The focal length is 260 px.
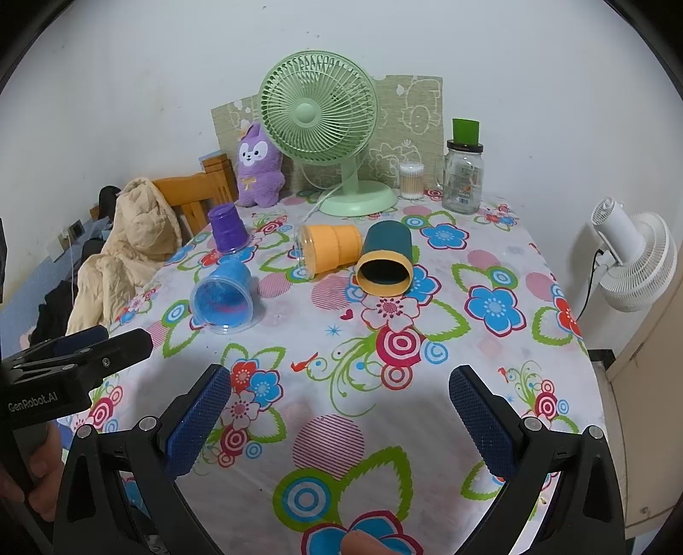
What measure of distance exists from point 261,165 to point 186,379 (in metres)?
0.494

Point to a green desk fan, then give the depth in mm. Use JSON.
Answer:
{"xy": [320, 124], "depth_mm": 358}

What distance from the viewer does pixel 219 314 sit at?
315mm

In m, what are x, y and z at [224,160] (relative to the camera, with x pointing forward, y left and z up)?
(0.612, 0.319, 0.364)

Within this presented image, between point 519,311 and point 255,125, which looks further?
point 255,125

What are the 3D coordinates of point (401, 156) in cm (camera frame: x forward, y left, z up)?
(55.3, -14.7, 32.2)

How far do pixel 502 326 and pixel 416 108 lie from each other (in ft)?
1.633

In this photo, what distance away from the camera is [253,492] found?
158mm

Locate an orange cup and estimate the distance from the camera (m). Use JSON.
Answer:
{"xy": [331, 252], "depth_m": 0.332}

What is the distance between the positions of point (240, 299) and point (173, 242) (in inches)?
25.43

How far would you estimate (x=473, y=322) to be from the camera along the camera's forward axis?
0.266 m

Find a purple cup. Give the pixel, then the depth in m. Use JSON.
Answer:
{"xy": [229, 229], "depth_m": 0.427}

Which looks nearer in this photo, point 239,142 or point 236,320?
point 236,320

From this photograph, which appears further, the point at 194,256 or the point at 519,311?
the point at 194,256

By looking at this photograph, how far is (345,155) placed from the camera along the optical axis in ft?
1.364

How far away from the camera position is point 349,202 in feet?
1.656

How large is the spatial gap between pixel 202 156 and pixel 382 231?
0.651 metres

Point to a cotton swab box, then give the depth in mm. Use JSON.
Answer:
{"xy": [412, 182], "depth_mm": 515}

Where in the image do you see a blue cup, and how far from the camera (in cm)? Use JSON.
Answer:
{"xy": [224, 297], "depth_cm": 33.8}

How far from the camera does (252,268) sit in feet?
1.322

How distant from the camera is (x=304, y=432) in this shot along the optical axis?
0.201 metres

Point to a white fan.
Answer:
[636, 261]

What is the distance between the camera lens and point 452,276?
0.331 m
